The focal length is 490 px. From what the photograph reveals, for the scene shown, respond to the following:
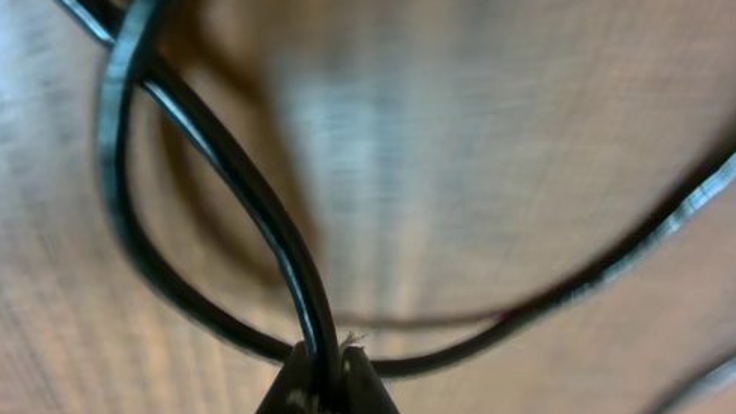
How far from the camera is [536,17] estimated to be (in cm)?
8.1

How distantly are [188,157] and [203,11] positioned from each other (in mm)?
24

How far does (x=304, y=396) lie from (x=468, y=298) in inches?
2.53

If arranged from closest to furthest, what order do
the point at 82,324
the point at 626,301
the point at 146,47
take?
the point at 146,47
the point at 82,324
the point at 626,301

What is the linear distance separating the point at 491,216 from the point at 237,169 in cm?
5.7

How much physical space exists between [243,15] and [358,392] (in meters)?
0.057

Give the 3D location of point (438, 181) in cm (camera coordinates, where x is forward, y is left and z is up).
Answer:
(9.7, -1.4, 0.5)

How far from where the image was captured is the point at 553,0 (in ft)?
0.261

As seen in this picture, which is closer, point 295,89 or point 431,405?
point 295,89

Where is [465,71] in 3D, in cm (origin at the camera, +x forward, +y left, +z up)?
(8.4, -1.6, 2.3)

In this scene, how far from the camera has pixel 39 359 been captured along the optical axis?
101 millimetres

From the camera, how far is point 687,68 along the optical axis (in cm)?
9.5

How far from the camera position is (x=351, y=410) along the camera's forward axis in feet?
0.218

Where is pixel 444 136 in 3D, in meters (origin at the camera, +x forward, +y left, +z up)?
(0.091, -0.014, 0.013)

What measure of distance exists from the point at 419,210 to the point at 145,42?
0.059m

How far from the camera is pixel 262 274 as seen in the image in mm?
101

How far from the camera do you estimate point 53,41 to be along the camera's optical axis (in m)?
0.063

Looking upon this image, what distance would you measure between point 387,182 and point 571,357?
10.0 centimetres

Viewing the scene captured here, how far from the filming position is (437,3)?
7.5 centimetres

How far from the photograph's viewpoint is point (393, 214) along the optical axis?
10.0 cm

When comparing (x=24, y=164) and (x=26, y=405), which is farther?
(x=26, y=405)

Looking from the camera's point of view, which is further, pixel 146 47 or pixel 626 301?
pixel 626 301

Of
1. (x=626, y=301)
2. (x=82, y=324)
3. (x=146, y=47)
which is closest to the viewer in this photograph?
(x=146, y=47)
